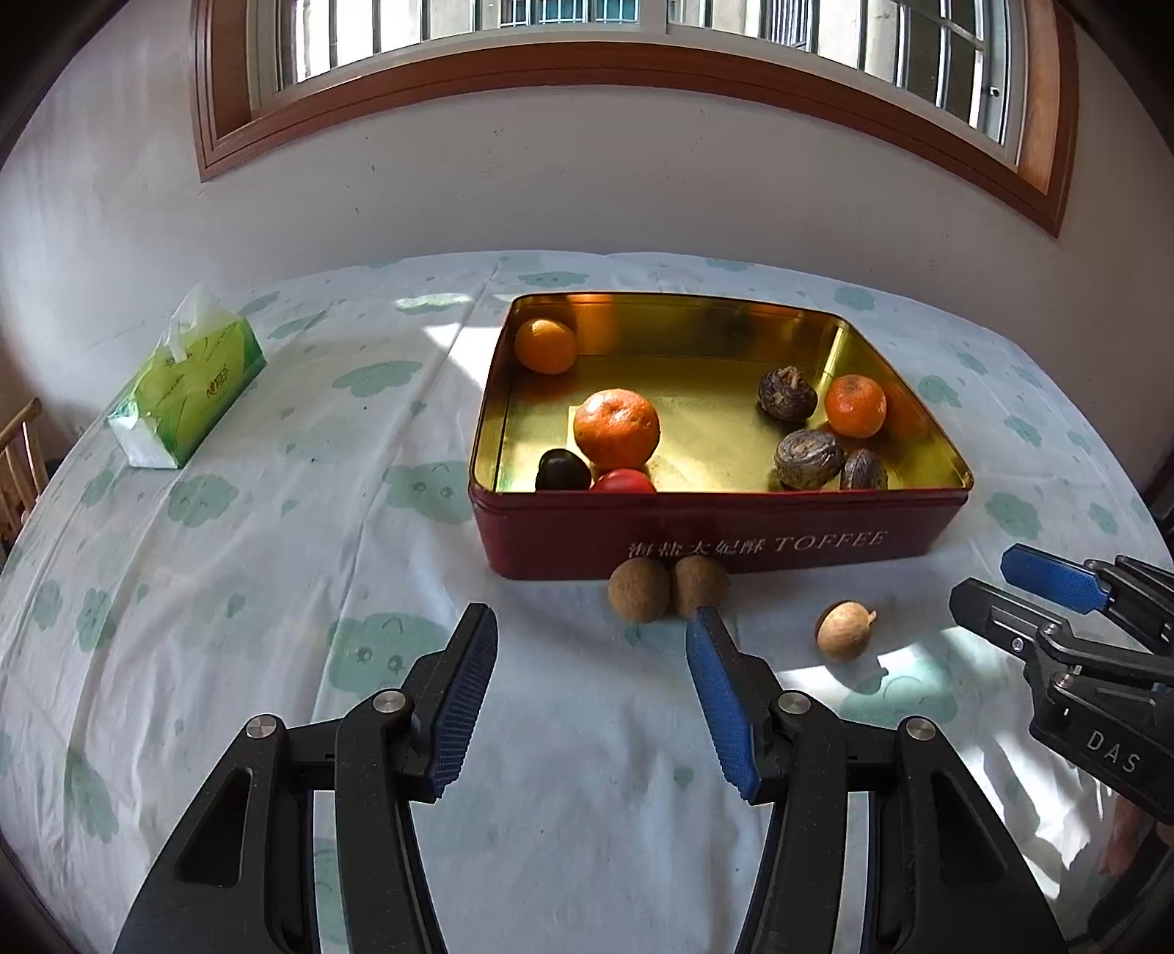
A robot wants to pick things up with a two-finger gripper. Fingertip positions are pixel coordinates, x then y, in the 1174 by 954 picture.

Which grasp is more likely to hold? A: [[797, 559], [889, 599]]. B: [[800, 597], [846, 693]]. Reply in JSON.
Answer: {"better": "B", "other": "misses"}

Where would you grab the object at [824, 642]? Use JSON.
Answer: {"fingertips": [[773, 644], [889, 633]]}

